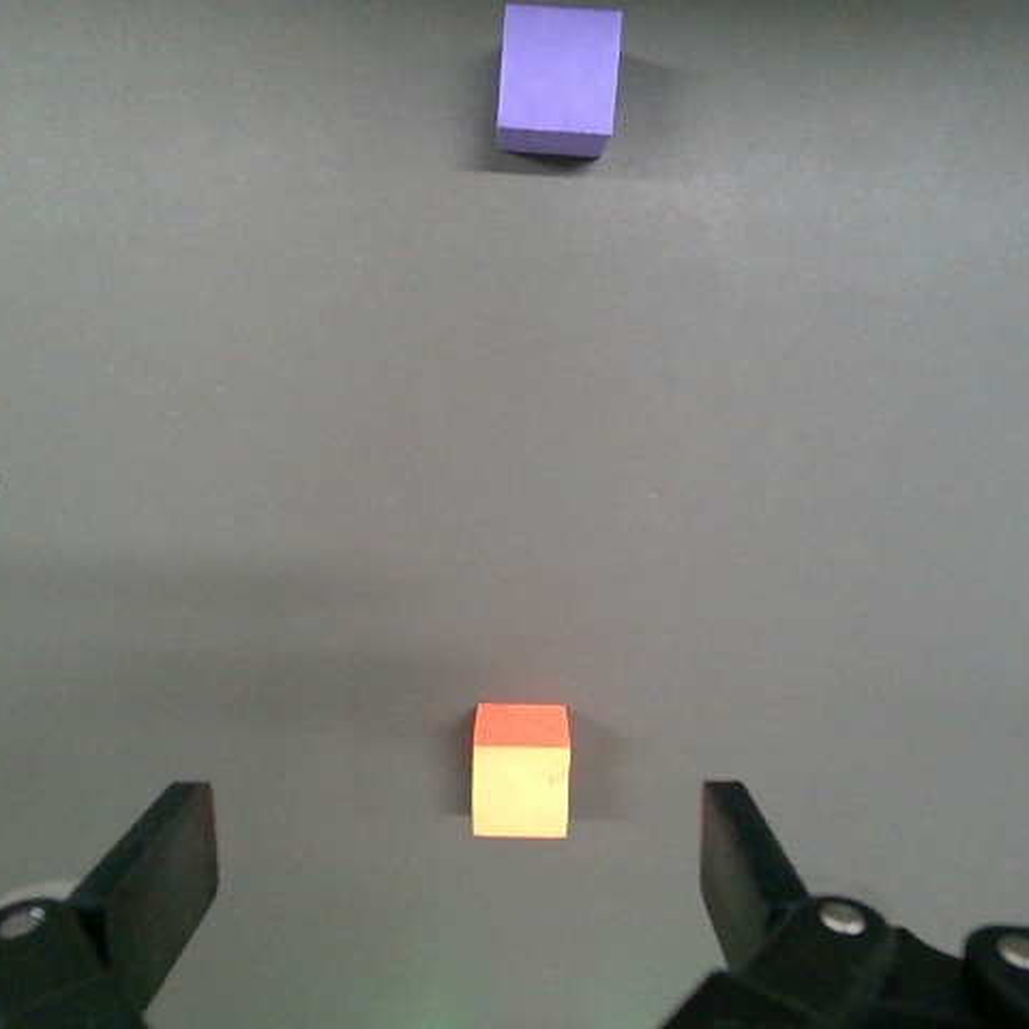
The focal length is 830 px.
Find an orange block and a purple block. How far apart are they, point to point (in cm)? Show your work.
Orange block: pixel (522, 772), depth ≈ 51.4 cm
Purple block: pixel (560, 78), depth ≈ 43.2 cm
Offset across the image ≈ 38.9 cm
Depth offset = 51.4 - 43.2 = 8.2 cm
Straight-line distance = sqrt(offset across the image^2 + depth offset^2) = sqrt(38.9^2 + 8.2^2) = 39.8 cm
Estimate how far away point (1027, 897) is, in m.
0.586
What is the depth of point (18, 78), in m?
0.491
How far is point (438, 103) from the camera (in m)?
0.489
